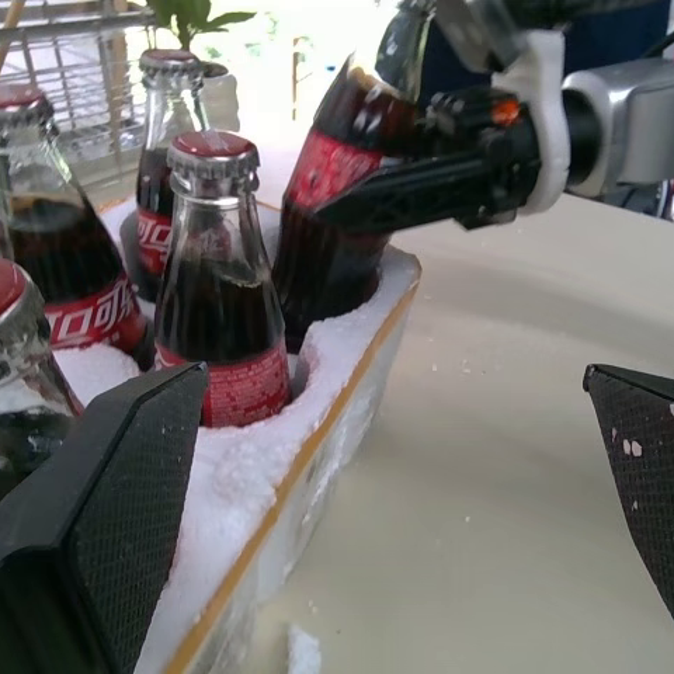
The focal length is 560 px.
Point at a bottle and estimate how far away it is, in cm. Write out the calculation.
Pixel: (216, 308)
Edge pixels: (162, 284), (270, 274)
Apparent size = sqrt((270 - 162)^2 + (284 - 274)^2) = 108 px
Real size ≈ 3.7 cm
Depth = focal length * real size / apparent size = 560 * 3.7 / 108 = 19.2 cm
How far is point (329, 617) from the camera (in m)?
0.237
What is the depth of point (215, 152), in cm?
16.9
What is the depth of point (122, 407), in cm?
7.4
